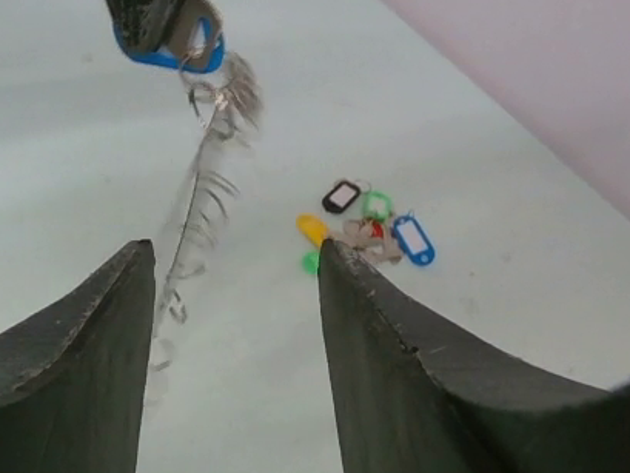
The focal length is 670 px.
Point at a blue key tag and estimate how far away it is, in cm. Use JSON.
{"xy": [413, 241], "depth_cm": 56.6}
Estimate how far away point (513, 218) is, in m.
0.642
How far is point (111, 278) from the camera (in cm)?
11.4
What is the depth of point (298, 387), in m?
0.443
